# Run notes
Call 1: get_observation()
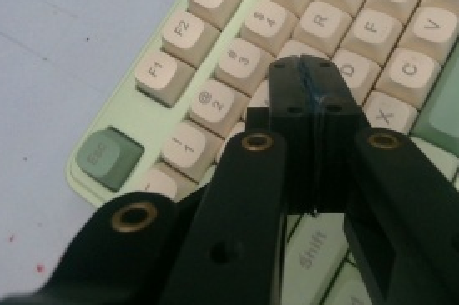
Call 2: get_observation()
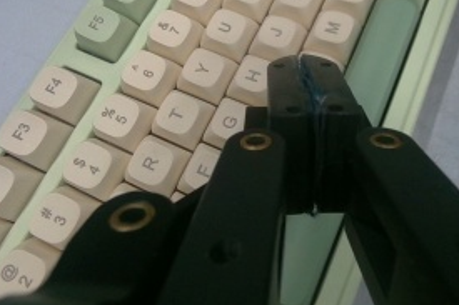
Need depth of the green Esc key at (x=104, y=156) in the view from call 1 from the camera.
The camera is 132 millimetres from the green Esc key at (x=104, y=156) in the view from call 1.
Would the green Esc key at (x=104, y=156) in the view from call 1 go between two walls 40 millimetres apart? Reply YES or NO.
YES.
